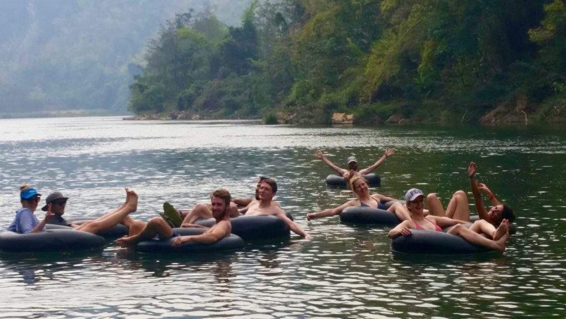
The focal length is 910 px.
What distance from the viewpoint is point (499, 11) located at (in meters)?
63.0

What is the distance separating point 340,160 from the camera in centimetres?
3609

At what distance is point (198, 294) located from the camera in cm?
1234

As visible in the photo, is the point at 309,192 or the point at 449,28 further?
the point at 449,28

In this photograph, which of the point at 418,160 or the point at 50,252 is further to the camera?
the point at 418,160

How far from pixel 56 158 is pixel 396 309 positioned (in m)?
36.4

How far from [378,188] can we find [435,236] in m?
11.3

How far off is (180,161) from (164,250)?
24935 mm

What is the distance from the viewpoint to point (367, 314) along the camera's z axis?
11016mm

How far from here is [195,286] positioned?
1295cm

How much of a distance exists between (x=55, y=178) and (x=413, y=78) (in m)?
44.9

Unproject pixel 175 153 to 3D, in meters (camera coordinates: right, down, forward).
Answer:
(-5.58, -0.33, 47.22)

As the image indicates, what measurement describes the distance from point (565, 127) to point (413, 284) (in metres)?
41.7

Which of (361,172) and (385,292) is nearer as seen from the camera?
(385,292)

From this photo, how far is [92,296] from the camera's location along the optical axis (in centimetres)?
1238

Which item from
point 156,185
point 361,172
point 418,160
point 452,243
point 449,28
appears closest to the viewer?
point 452,243

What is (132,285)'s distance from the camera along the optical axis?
13.1 metres

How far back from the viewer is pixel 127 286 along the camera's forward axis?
513 inches

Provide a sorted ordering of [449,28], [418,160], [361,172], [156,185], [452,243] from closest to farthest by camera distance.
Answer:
[452,243] < [361,172] < [156,185] < [418,160] < [449,28]

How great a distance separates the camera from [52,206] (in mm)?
16328

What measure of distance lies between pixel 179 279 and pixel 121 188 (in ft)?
50.4

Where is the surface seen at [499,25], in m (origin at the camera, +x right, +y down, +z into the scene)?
(15.47, -9.52, 64.88)

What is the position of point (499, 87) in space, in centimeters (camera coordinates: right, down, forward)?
(1577, -522, 6631)
